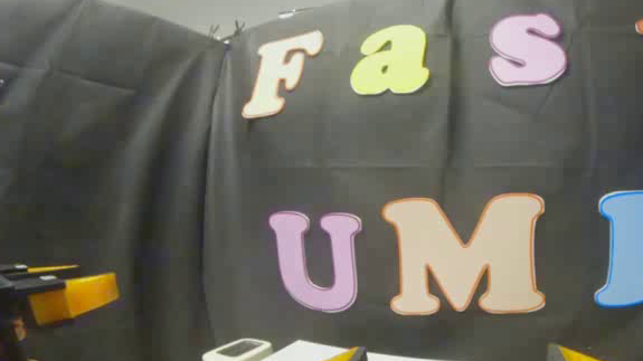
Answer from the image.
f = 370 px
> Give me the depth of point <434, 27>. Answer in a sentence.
Point <434, 27> has a depth from the camera of 85.7 centimetres.
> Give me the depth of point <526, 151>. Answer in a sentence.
Point <526, 151> has a depth from the camera of 69.6 centimetres.
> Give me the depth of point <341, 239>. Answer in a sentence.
Point <341, 239> has a depth from the camera of 92.1 centimetres.
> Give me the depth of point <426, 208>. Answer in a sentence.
Point <426, 208> has a depth from the camera of 80.4 centimetres.
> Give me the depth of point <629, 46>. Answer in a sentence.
Point <629, 46> has a depth from the camera of 57.1 centimetres.
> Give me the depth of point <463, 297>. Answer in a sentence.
Point <463, 297> has a depth from the camera of 73.6 centimetres.
